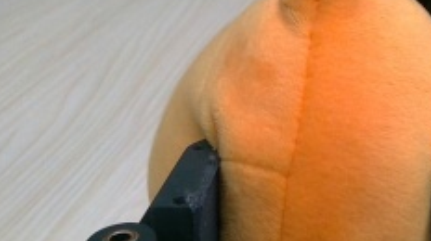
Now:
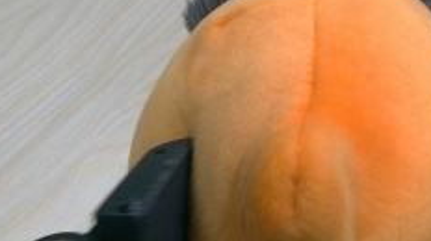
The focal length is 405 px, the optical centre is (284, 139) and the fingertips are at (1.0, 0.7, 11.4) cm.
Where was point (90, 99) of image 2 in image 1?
[124, 158]
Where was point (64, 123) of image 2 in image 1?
[104, 182]
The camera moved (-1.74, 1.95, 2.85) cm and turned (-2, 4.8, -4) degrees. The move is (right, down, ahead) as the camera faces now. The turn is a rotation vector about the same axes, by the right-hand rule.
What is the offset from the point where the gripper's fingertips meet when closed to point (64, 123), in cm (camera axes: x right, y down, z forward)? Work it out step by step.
Match in image 1: (104, 182)
Lens distortion: small
Without the rotation = (104, 182) rotated by (2, -4.8, 4) degrees = (60, 155)
Disparity in y = 155 − 123 = 32 px
Pixels from centre = 155 − 139 = 16 px
Depth = (focal length × move down − pixels from centre × move ahead) ÷ disparity = (405 × 1.95 − 16 × 2.85) ÷ 32 = (789.75 − 45.6) ÷ 32 = 744.15 ÷ 32 = 23.3 cm
Right of the camera = (x − centre x) × depth ÷ focal length = (64 − 284) × 23.3 ÷ 405 = -12.7 cm
Down from the camera = (y − centre y) × depth ÷ focal length = (123 − 139) × 23.3 ÷ 405 = -0.9 cm
Offset = (right, down, depth) − fingertips = (-12.7, -0.9, 23.3) − (1.0, 0.7, 11.4) = (-13.7, -1.6, 11.9) cm
Between the fingers? no
